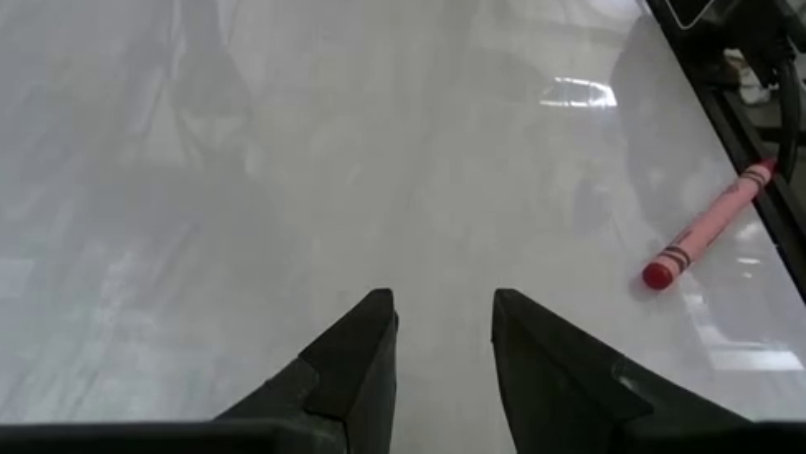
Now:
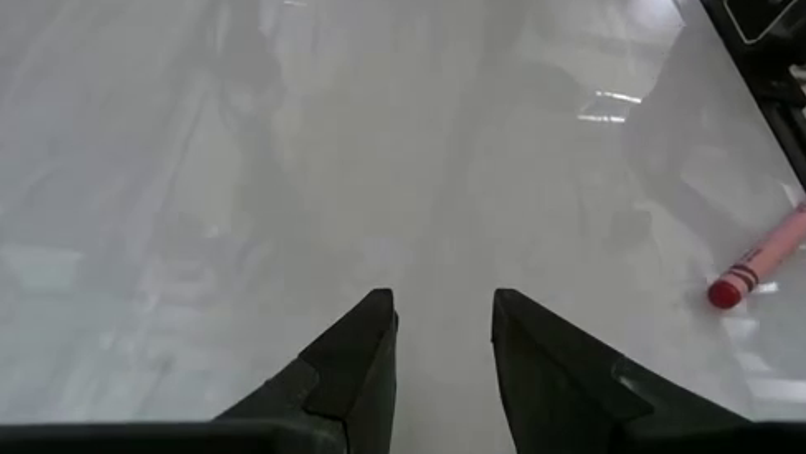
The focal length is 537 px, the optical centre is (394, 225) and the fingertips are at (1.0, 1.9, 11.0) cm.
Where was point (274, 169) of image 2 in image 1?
[236, 166]
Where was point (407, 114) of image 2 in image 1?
[367, 106]
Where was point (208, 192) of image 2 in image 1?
[169, 191]
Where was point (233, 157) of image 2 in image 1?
[193, 155]
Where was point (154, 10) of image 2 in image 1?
[101, 7]
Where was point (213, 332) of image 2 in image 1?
[180, 335]
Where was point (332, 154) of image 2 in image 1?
[295, 148]
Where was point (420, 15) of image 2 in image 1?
[378, 5]
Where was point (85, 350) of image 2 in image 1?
[44, 358]
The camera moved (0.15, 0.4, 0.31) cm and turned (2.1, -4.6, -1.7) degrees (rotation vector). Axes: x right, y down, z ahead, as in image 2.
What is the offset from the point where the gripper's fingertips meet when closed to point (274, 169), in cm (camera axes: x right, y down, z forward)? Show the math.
Match in image 1: (236, 166)
Lens distortion: small
Corrected for the turn = (236, 166) rotated by (-2.1, 4.6, 1.7) degrees = (284, 183)
Shift in y = 183 - 169 = 14 px
Pixels from centre = 183 - 225 = -42 px
Depth = (focal length * move down - pixels from centre * move ahead) / shift = (537 * 0.4 - (-42) * 0.31) / 14 = (214.8 - (-13.02)) / 14 = 227.82 / 14 = 16.3 cm
Right of the camera = (x - centre x) * depth / focal length = (274 - 394) * 16.3 / 537 = -3.6 cm
Down from the camera = (y - centre y) * depth / focal length = (169 - 225) * 16.3 / 537 = -1.7 cm
Offset = (right, down, depth) - fingertips = (-3.6, -1.7, 16.3) - (1.0, 1.9, 11.0) = (-4.6, -3.6, 5.3) cm
Between the fingers? no
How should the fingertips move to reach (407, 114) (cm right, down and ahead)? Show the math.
Match in image 1: (367, 106)
Lens distortion: small
Corrected for the turn = (367, 106) rotated by (-2.1, 4.6, 1.7) degrees = (413, 126)
Shift in y = 126 - 114 = 12 px
Pixels from centre = 126 - 225 = -99 px
Depth = (focal length * move down - pixels from centre * move ahead) / shift = (537 * 0.4 - (-99) * 0.31) / 12 = (214.8 - (-30.69)) / 12 = 245.49 / 12 = 20.5 cm
Right of the camera = (x - centre x) * depth / focal length = (407 - 394) * 20.5 / 537 = 0.5 cm
Down from the camera = (y - centre y) * depth / focal length = (114 - 225) * 20.5 / 537 = -4.2 cm
Offset = (right, down, depth) - fingertips = (0.5, -4.2, 20.5) - (1.0, 1.9, 11.0) = (-0.5, -6.1, 9.5) cm
Between the fingers? no
